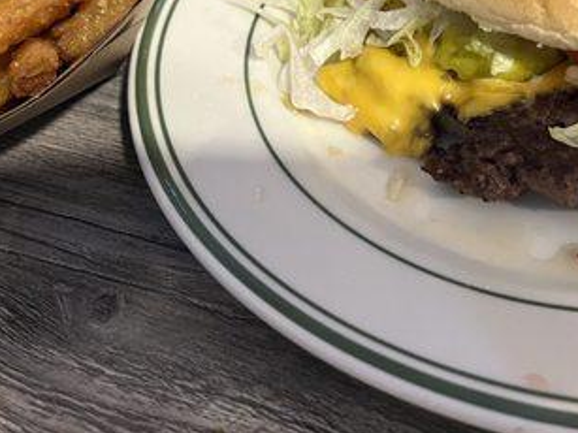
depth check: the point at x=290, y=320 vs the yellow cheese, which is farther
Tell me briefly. That's the yellow cheese.
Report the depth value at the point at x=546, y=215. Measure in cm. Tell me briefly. It's about 32.5 cm away.
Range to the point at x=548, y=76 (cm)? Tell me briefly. About 32.8 cm.
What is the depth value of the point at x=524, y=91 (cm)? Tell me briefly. Looks like 32.6 cm.
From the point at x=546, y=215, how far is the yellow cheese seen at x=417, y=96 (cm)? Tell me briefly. approx 4.6 cm
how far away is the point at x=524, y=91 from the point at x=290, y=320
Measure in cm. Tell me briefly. My estimate is 9.0 cm.
